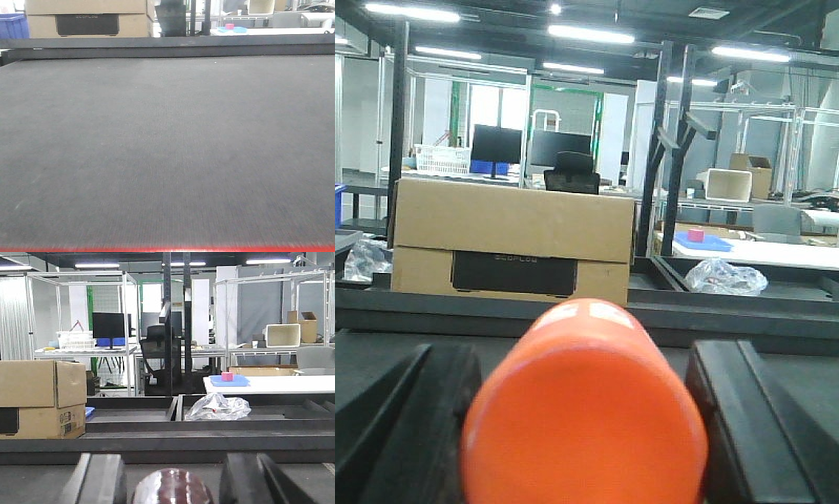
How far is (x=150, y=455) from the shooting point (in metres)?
0.989

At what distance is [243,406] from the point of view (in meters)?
1.585

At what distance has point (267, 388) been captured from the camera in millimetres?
2027

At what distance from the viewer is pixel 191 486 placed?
10.0 centimetres

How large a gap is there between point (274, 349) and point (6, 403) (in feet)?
8.514

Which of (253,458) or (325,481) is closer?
(253,458)

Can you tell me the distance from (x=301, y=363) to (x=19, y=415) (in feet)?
7.808

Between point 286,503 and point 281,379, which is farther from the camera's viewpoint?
point 281,379

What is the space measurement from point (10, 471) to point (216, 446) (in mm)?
555

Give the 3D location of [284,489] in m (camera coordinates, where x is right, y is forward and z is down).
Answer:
(0.028, 0.088, 0.027)

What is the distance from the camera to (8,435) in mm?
1031

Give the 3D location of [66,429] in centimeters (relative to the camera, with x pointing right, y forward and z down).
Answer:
(-29.8, 107.5, 15.0)

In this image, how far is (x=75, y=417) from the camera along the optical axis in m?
1.142

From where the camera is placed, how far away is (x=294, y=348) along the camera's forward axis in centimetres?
313.6

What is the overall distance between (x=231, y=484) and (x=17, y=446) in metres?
1.024

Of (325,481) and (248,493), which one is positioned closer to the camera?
(248,493)

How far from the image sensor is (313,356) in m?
2.855

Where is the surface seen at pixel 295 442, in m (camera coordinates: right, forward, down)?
(0.332, 0.952, 0.171)

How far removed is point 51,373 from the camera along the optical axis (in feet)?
3.294

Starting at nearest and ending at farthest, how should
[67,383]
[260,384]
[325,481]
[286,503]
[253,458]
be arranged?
1. [286,503]
2. [253,458]
3. [325,481]
4. [67,383]
5. [260,384]

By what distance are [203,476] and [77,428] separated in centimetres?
46.1

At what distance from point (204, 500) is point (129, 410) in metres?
1.653

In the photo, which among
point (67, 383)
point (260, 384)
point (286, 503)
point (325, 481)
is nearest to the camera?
point (286, 503)
